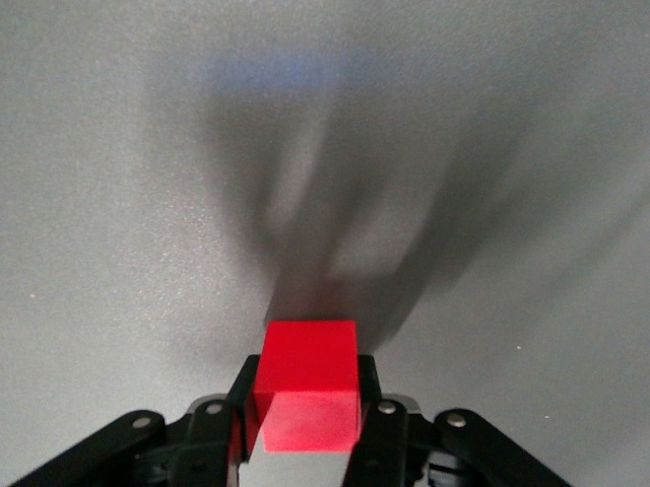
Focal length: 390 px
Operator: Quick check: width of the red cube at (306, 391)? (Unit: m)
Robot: My estimate is 0.034 meters.
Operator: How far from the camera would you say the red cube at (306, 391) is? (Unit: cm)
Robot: 12.6 centimeters from the camera.
